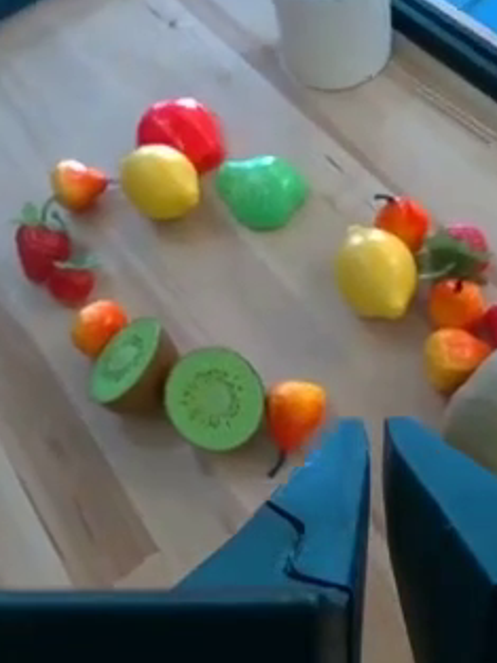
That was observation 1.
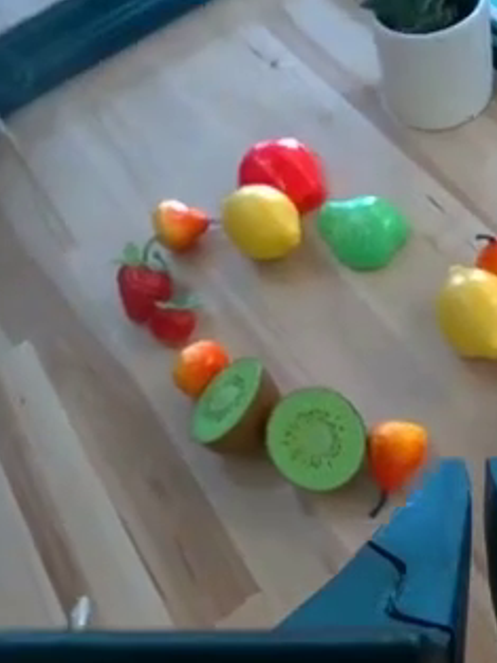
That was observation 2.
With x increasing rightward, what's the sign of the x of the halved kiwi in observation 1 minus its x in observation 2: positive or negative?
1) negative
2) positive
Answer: 1)
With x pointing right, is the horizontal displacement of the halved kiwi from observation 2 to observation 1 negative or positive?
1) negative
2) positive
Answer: 1)
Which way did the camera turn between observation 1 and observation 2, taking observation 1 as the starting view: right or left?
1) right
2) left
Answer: 2)
